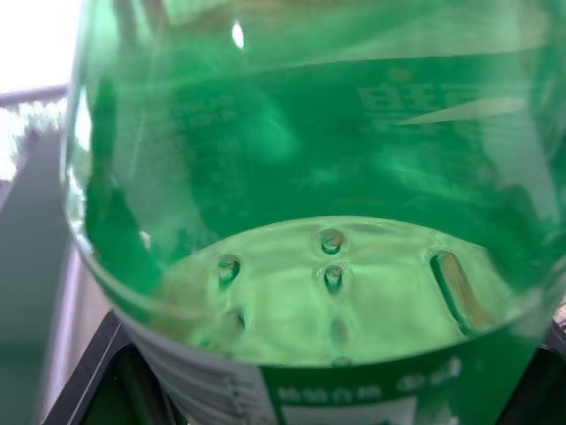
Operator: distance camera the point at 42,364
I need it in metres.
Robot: It's roughly 0.207 m from the lens.
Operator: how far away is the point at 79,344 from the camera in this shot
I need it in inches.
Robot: I'd estimate 8.7 in.
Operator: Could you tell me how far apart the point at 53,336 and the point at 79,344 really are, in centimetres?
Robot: Roughly 2.2 cm in a straight line.
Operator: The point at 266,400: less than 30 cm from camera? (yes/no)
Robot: Yes
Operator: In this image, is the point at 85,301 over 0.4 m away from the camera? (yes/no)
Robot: No
